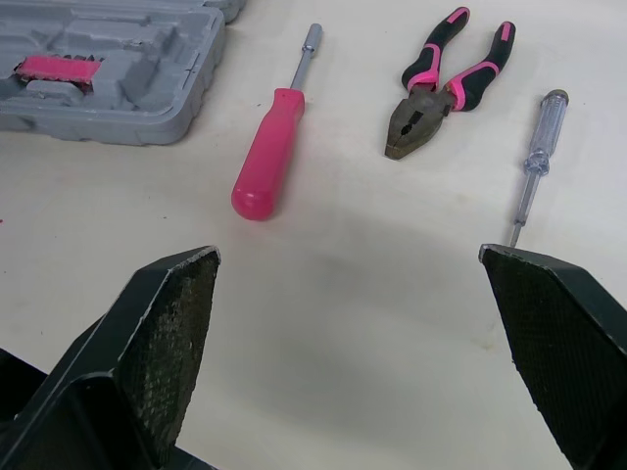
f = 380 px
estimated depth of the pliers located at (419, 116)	21.8 cm.
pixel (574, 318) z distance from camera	6.6 cm.
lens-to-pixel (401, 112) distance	22.1 cm.
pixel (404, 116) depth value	21.9 cm.
